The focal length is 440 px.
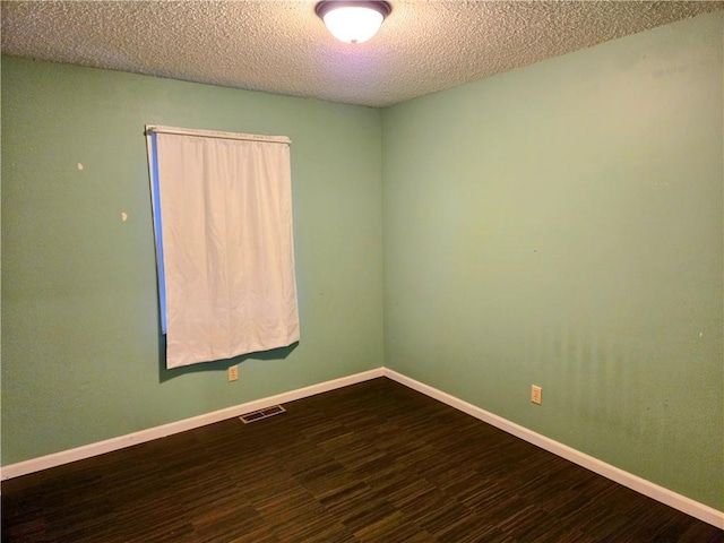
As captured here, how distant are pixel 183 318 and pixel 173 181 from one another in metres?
0.91

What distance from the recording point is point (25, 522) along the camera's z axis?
2.18 meters

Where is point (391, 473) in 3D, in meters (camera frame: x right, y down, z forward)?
(0.17, 1.17, 2.57)

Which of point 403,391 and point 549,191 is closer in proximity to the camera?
point 549,191

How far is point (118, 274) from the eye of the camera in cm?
281

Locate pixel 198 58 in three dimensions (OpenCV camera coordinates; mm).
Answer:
(-923, -1204, 2502)

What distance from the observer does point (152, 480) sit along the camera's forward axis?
2535mm

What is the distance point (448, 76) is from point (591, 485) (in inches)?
102

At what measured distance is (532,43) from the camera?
7.68ft

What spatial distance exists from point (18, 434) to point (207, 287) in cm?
134

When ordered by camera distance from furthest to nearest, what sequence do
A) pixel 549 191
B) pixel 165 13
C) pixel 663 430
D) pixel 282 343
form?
pixel 282 343, pixel 549 191, pixel 663 430, pixel 165 13

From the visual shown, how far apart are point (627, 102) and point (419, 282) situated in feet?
6.29

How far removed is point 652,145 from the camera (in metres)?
2.21

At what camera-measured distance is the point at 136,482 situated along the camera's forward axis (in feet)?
8.24

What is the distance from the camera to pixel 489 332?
3.13m

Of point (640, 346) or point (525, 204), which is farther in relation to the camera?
point (525, 204)

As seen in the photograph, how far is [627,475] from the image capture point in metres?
2.40

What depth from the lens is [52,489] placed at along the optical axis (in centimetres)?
244

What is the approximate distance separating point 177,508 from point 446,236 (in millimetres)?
2447

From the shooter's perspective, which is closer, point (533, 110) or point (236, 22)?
point (236, 22)

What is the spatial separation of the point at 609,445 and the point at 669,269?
3.41 ft

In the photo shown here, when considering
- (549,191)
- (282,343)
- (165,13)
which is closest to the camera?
(165,13)

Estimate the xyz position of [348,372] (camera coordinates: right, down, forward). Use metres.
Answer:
(-0.11, 0.89, 3.91)
